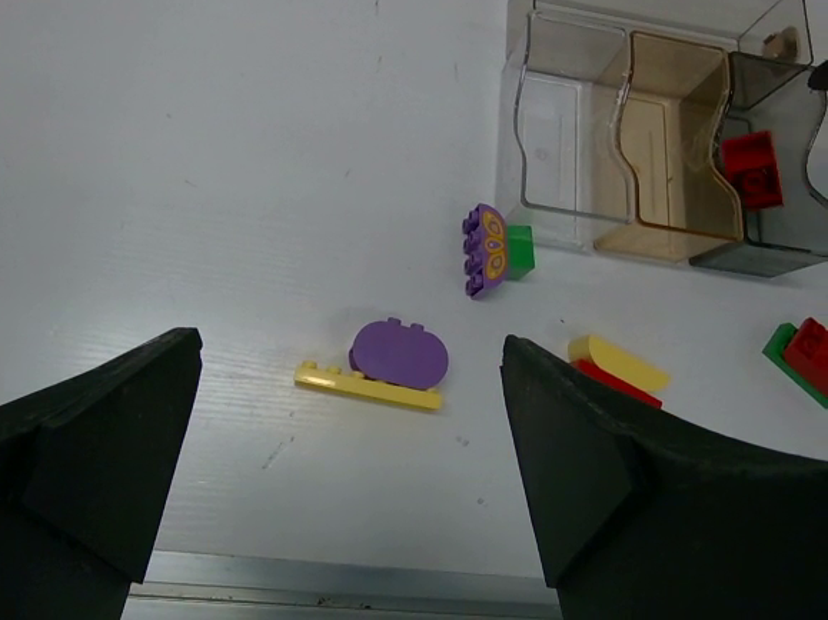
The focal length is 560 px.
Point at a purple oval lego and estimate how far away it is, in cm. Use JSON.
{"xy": [399, 352], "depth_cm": 36.3}
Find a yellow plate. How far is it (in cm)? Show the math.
Position in the image: (366, 386)
Edge pixels: (295, 371), (441, 404)
Apparent span = √((441 − 295)² + (404 − 371)²) = 150 px
Real span ≈ 9.6 cm
Distance from the camera = focal length × real span ÷ apparent span = 560 × 9.6 ÷ 150 = 35.8 cm
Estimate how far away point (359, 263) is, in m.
0.408
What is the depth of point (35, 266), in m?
0.378
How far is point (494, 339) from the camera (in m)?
0.406
